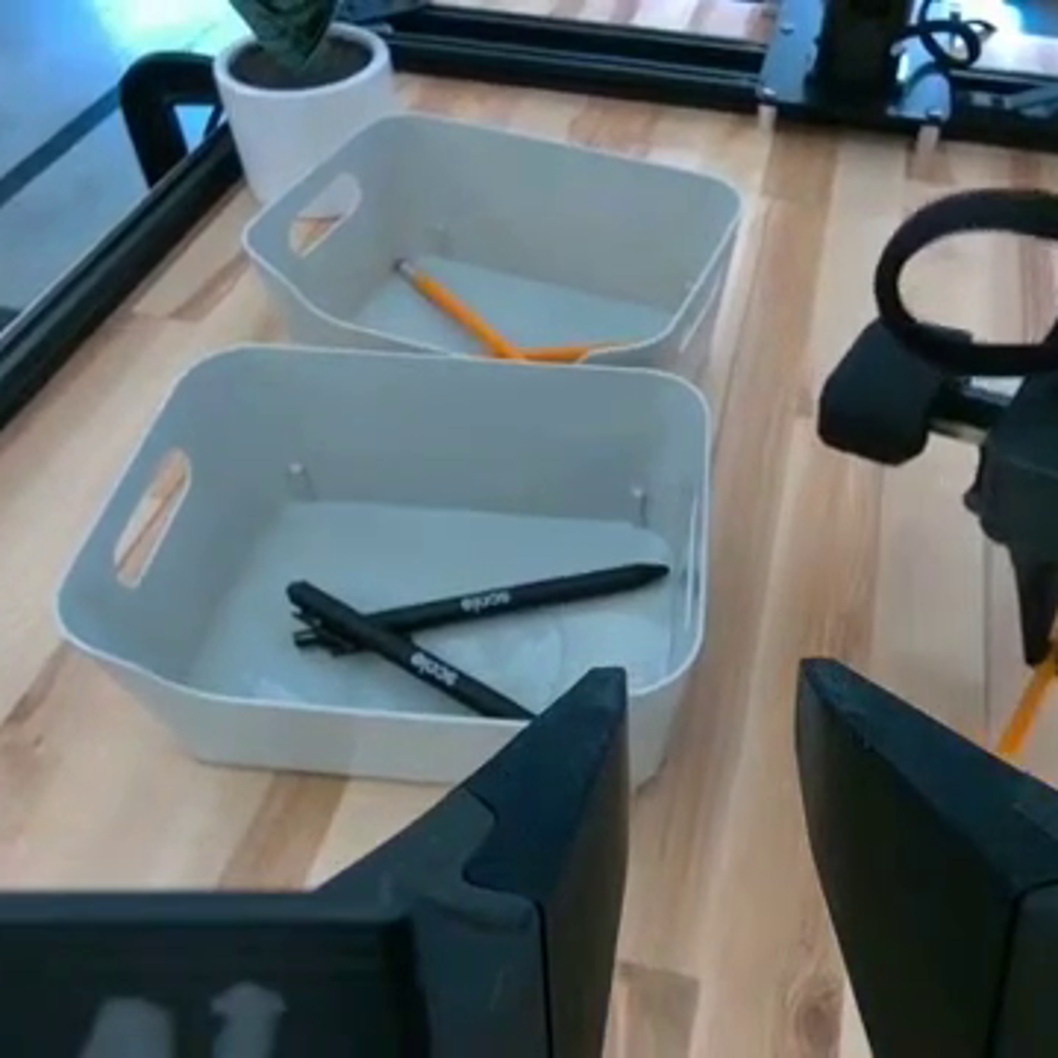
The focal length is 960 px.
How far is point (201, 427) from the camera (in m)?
0.35
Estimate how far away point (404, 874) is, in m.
0.06
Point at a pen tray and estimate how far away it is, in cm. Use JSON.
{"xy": [407, 480], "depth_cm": 39.9}
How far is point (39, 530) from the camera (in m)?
0.40
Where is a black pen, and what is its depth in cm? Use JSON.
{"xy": [312, 601], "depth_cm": 35.5}
